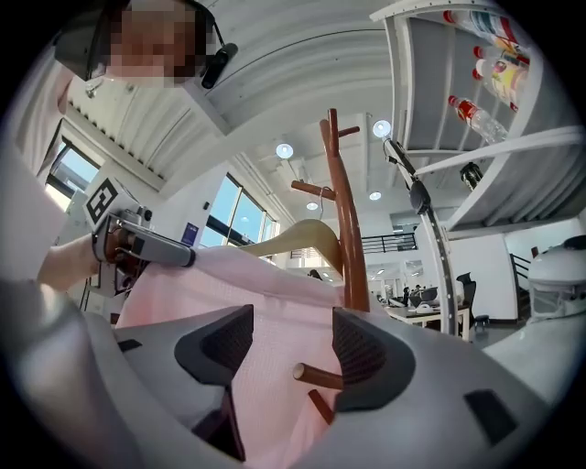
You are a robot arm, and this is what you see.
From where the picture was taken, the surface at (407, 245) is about 16ft away.
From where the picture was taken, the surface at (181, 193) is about 8ft away.
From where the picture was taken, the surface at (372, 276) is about 17ft away.
